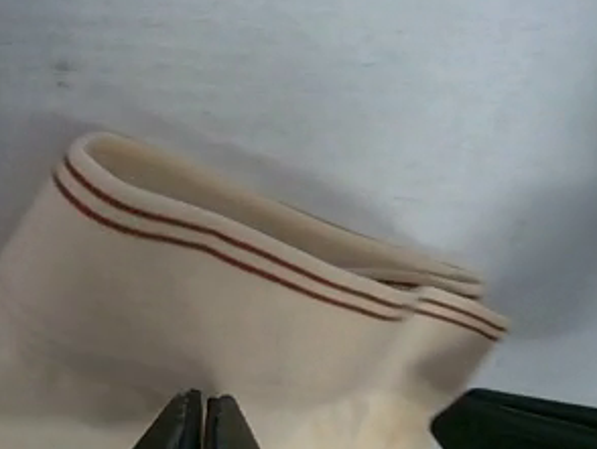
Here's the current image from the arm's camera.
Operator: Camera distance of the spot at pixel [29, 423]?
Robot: approx. 17 centimetres
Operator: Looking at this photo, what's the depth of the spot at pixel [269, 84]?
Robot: approx. 17 centimetres
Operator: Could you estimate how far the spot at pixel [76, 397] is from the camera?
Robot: approx. 17 centimetres
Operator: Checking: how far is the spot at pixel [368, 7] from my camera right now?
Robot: approx. 17 centimetres
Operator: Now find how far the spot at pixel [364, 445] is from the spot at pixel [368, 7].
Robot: approx. 12 centimetres
